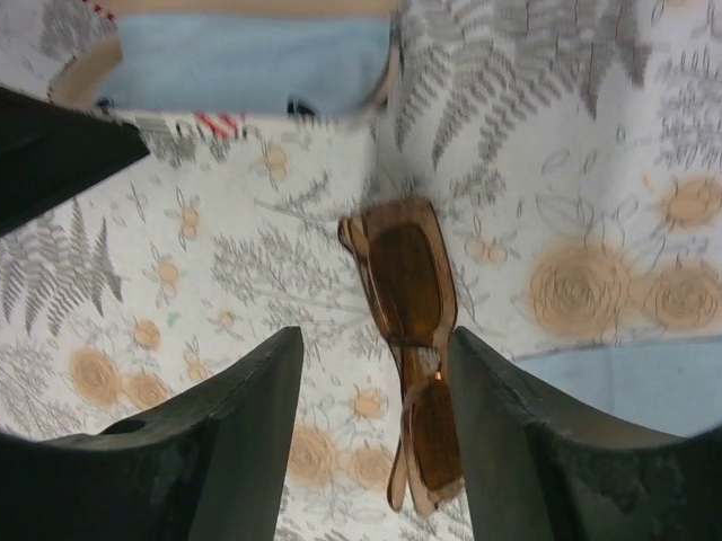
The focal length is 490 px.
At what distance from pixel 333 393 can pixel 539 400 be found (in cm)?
18.5

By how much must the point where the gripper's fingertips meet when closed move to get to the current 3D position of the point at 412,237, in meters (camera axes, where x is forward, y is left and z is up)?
(0.064, -0.019, 0.035)

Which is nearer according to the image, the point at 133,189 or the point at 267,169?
the point at 267,169

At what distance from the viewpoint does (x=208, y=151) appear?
251 millimetres

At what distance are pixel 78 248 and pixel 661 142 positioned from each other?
30.7cm

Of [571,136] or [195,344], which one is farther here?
[195,344]

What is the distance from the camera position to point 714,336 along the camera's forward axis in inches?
7.71

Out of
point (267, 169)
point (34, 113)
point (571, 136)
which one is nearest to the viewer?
point (34, 113)

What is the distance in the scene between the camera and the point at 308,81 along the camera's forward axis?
0.208 meters

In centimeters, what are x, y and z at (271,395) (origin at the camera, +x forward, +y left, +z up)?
(10.5, 1.9, -2.7)

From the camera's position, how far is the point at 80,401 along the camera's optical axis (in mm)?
323

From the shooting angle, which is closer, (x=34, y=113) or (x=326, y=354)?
(x=34, y=113)

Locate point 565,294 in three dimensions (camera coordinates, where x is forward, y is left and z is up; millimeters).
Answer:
(211, -90, -11)

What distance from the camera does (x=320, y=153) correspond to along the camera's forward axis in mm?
233

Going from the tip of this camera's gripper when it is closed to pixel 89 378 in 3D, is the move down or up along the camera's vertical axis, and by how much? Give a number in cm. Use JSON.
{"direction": "down", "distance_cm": 4.9}

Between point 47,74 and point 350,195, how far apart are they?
186mm

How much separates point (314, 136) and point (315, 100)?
0.082ft

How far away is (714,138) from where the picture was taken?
0.595 feet

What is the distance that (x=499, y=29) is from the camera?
0.646 ft

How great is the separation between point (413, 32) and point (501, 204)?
3.26 inches

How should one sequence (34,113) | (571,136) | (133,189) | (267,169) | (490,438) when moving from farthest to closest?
1. (133,189)
2. (267,169)
3. (571,136)
4. (34,113)
5. (490,438)

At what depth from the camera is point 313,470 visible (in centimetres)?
27.6

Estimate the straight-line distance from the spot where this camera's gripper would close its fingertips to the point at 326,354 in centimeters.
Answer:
11.2

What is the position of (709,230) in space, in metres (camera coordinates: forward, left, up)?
(0.188, -0.139, 0.016)

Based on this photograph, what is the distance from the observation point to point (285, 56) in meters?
0.208

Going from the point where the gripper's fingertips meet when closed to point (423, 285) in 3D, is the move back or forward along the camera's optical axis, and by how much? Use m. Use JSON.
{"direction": "forward", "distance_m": 0.067}

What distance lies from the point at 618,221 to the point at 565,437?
16.1 cm
